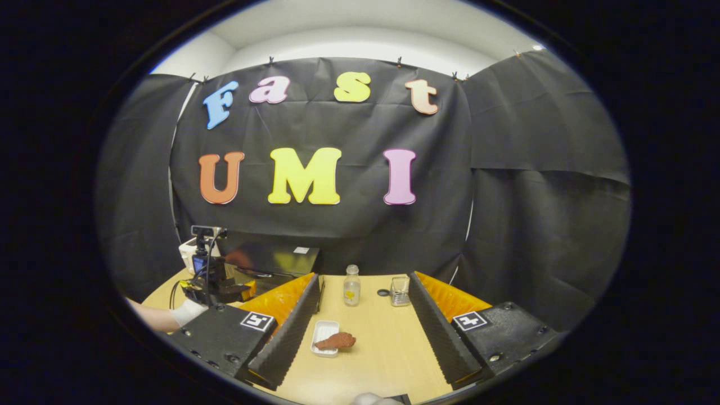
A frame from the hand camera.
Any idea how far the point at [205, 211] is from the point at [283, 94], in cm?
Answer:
About 87.0 cm apart.
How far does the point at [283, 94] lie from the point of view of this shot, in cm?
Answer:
Its depth is about 71.1 cm.
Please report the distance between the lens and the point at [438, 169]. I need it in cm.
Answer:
Around 86.2 cm.
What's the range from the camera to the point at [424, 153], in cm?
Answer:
I'd estimate 82.8 cm.
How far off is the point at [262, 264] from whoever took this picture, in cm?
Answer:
Roughly 49.4 cm.
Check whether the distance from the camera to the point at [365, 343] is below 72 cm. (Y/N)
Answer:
Y.
